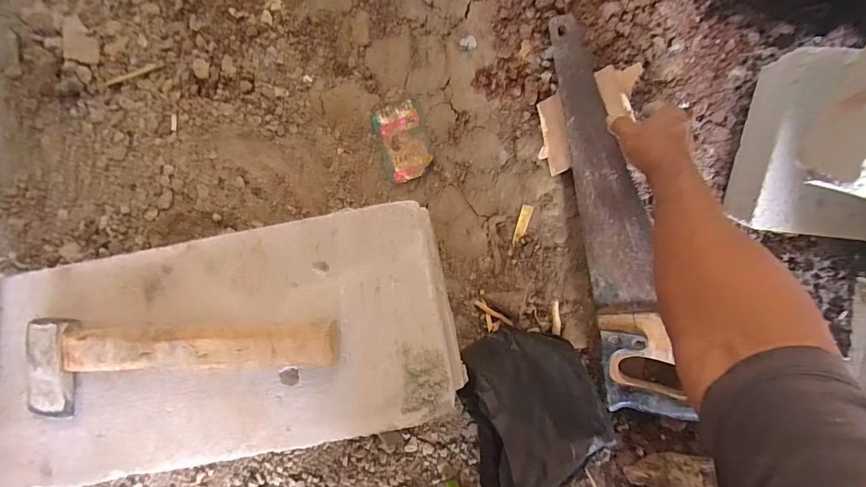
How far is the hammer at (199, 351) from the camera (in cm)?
35.6
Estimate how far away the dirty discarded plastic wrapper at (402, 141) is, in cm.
60.7
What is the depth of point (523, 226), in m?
0.59
